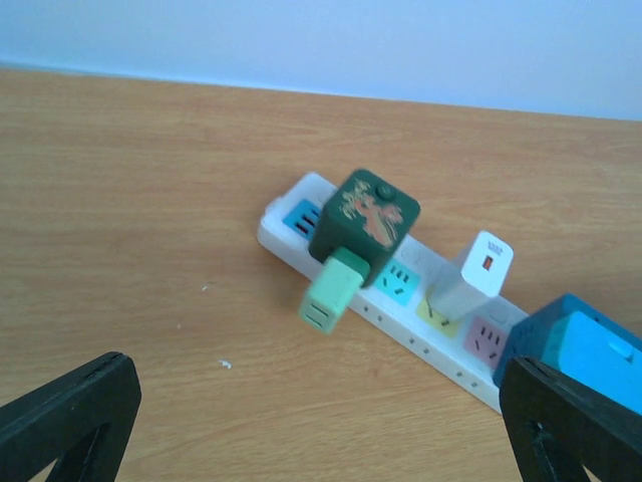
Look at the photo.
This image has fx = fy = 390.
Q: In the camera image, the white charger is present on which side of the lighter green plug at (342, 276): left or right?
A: right
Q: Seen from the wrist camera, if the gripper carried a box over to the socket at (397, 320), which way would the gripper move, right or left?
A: right
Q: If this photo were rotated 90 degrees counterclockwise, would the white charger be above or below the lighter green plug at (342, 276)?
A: above
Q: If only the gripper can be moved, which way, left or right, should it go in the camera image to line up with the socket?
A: right
